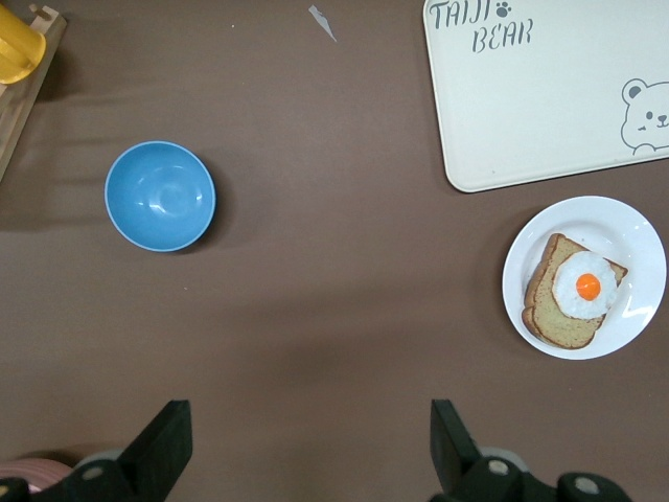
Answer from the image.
Between the surface at [502, 419] and the surface at [424, 84], the distance is 48.8 cm.
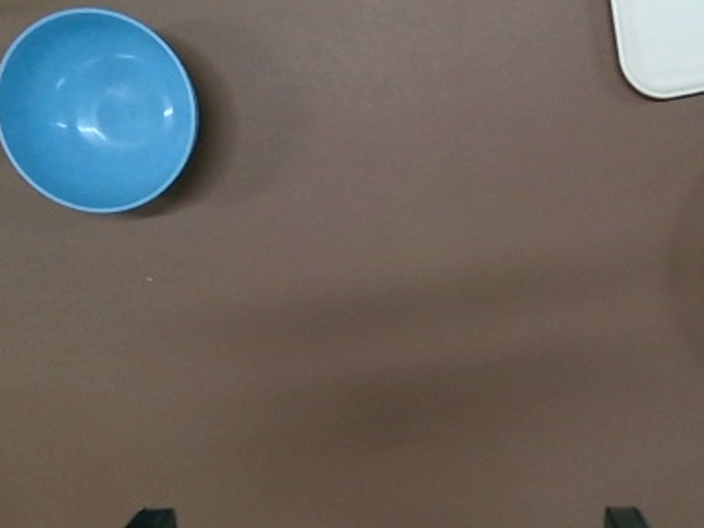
Between the surface at [8, 322] and the surface at [290, 183], the distance is 24.7 cm.
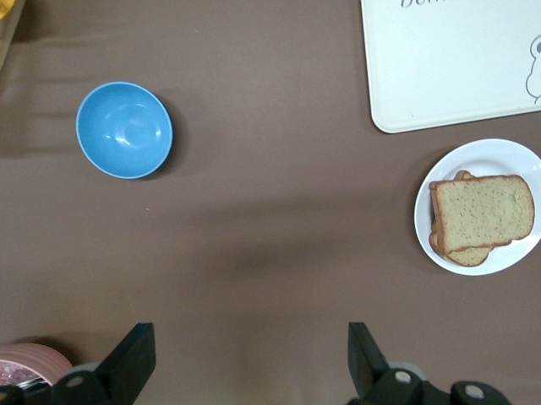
Between the surface at [352, 269] and the surface at [341, 69], the distance is 32.7 cm.
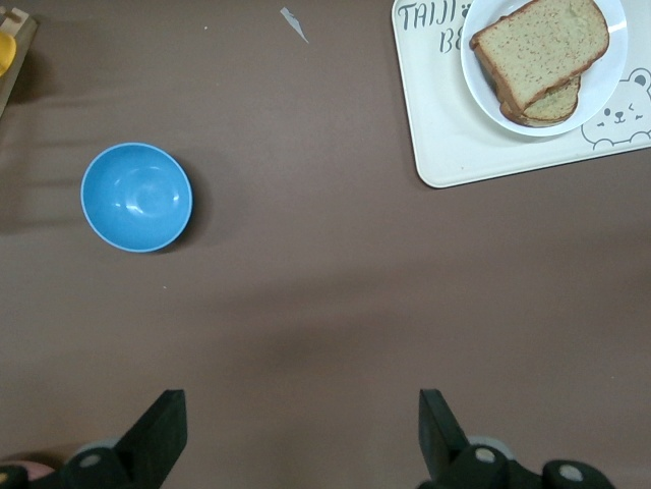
Between the surface at [317, 436] and the surface at [596, 96], the distance is 63.8 cm.
